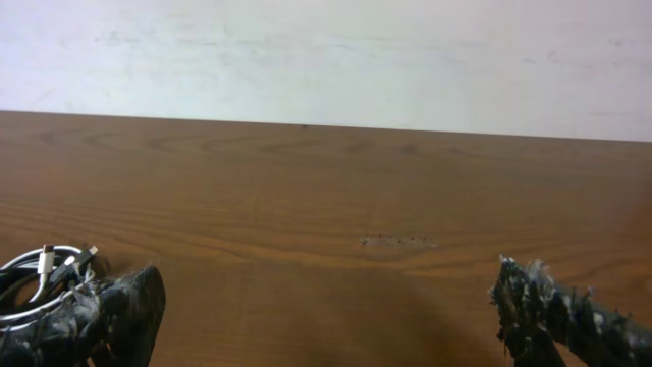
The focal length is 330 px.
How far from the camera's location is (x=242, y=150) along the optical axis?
20.52 inches

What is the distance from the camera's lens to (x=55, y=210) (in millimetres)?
387

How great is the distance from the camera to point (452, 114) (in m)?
0.56

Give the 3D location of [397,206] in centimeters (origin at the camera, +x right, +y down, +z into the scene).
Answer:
(9.2, 3.0, 40.7)

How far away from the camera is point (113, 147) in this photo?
1.720 feet

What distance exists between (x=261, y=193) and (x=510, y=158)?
0.39 meters

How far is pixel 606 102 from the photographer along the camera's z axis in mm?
535

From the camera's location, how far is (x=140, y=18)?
53.1 centimetres

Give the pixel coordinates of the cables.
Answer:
(46,280)

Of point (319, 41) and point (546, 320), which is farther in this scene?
point (319, 41)

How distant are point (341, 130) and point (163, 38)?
335 millimetres

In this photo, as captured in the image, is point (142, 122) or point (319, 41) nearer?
point (319, 41)

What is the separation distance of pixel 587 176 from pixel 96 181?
2.256 feet

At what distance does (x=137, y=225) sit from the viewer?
367mm

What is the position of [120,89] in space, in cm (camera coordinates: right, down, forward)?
(-36.7, -16.8, 59.5)

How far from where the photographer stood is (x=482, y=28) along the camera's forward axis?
19.42 inches

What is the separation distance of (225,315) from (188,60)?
0.45 meters
